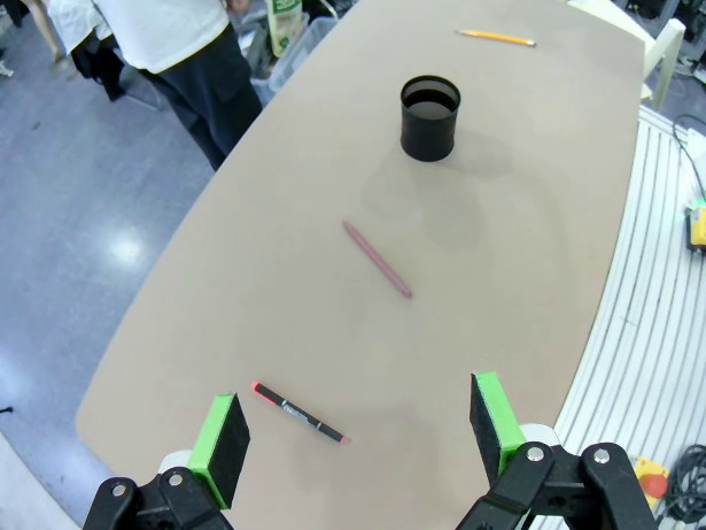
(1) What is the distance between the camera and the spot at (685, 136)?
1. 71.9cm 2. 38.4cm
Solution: 1
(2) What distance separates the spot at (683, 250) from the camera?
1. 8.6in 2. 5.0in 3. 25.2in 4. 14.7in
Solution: 3
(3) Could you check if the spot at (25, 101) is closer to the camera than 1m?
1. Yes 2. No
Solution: 2
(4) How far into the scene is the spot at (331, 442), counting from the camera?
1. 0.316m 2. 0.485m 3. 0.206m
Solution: 2
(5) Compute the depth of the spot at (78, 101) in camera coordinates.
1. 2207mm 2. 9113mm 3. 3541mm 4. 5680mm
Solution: 1
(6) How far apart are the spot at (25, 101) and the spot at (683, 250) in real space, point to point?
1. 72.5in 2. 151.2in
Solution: 2
